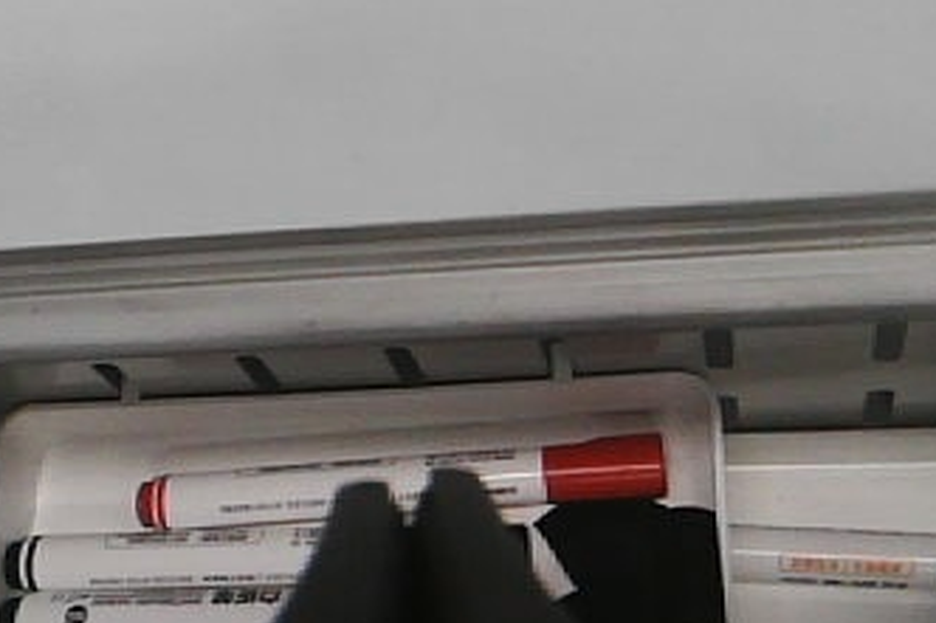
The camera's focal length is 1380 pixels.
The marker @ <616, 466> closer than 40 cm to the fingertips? Yep.
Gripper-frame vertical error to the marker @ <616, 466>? Down 11.6 cm.
